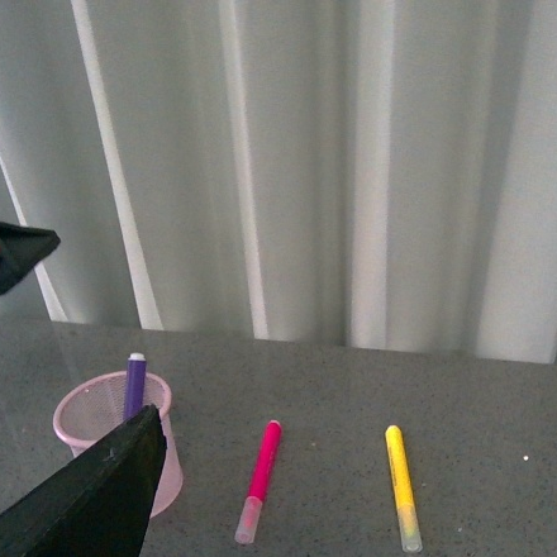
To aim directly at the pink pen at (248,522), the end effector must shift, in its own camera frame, down.
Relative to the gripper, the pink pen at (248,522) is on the left.
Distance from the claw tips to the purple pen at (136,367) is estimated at 37.0 cm.
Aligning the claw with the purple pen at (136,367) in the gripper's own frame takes 16.7 cm left and 18.8 cm down.
